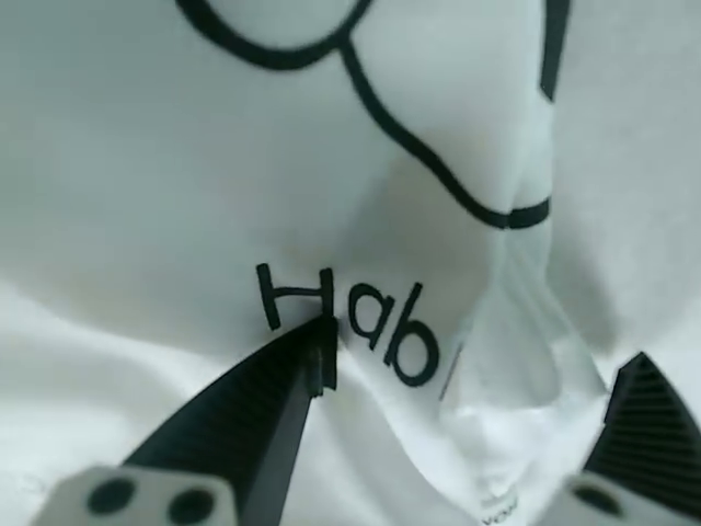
Q: Out of the spot at (654, 473) and the spot at (161, 282), which one is the farther away?
A: Depth comparison of the spot at (654, 473) and the spot at (161, 282): the farther is the spot at (161, 282).
Q: Identify the one closer to the camera: the spot at (624, 170) or the spot at (209, 487).
A: Measured from the camera, the closer of the spot at (624, 170) and the spot at (209, 487) is the spot at (209, 487).
Q: How far is the spot at (22, 496) from me, looking through this camera?
A: The spot at (22, 496) is at a depth of 173 mm.
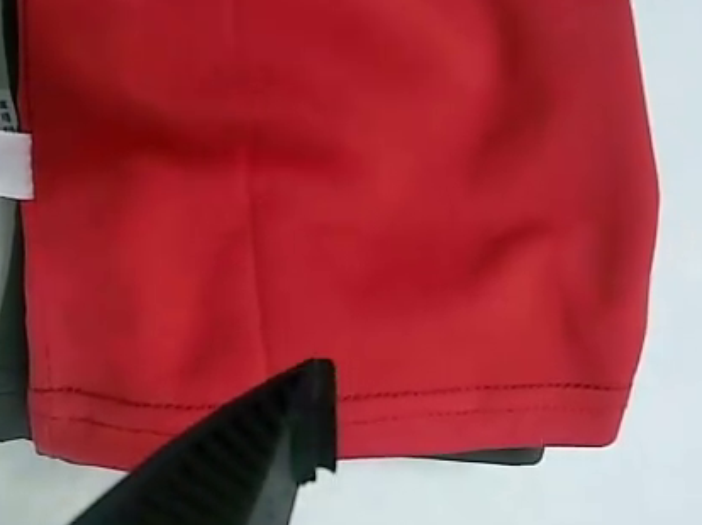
Q: Out of the spot at (653, 397) and the spot at (323, 349), which one is the farther away?
A: Depth comparison of the spot at (653, 397) and the spot at (323, 349): the farther is the spot at (653, 397).
Q: Identify the one closer to the camera: the spot at (287, 24) or the spot at (668, 490).
A: Measured from the camera, the closer of the spot at (287, 24) and the spot at (668, 490) is the spot at (287, 24).
Q: How far is the spot at (153, 363) from me, looking through this camera?
A: The spot at (153, 363) is at a depth of 171 mm.
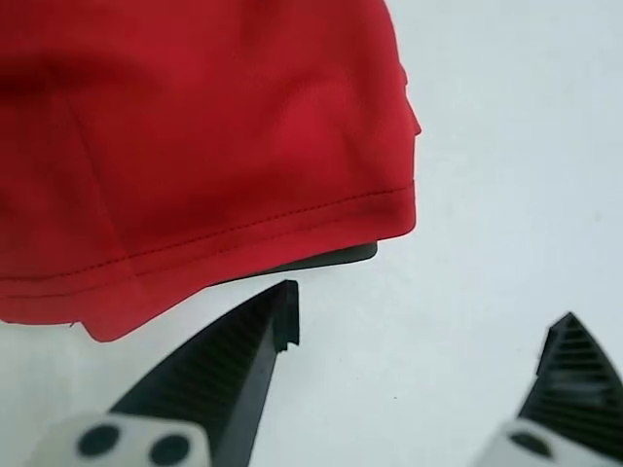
Q: Out of the spot at (563, 99) and the spot at (40, 97), which one is the farther away?
A: Depth comparison of the spot at (563, 99) and the spot at (40, 97): the farther is the spot at (563, 99).
Q: Identify the one closer to the camera: the spot at (381, 22) or the spot at (419, 281).
A: Measured from the camera, the closer of the spot at (381, 22) and the spot at (419, 281) is the spot at (381, 22).
Q: How far is the spot at (91, 301) from me, looking through this camera?
A: The spot at (91, 301) is at a depth of 142 mm.
